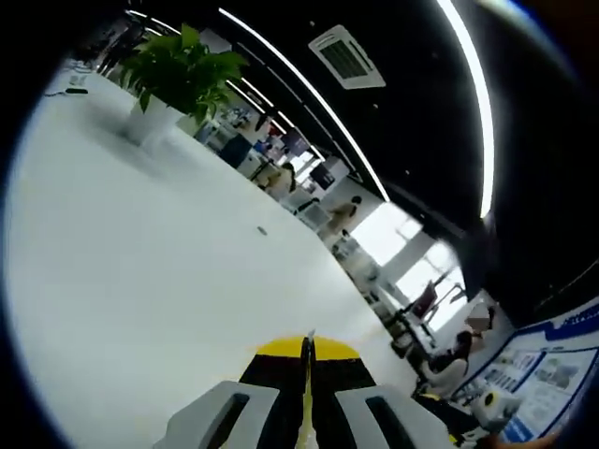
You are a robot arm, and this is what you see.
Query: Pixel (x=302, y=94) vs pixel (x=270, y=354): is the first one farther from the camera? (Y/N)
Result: Y
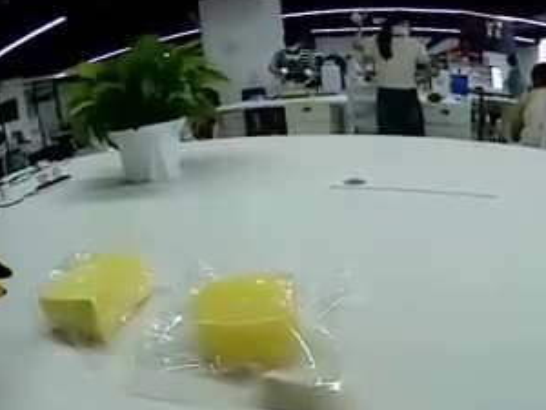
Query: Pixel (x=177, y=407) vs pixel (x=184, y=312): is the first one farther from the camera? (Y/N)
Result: N
